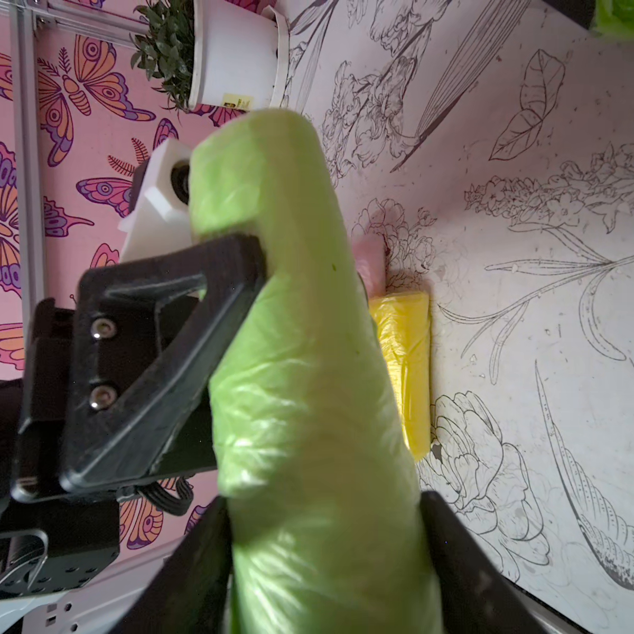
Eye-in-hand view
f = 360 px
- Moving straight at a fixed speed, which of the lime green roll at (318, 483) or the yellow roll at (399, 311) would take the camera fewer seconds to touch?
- the lime green roll
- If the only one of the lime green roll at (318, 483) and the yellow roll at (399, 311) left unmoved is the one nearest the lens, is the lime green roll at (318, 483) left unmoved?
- yes
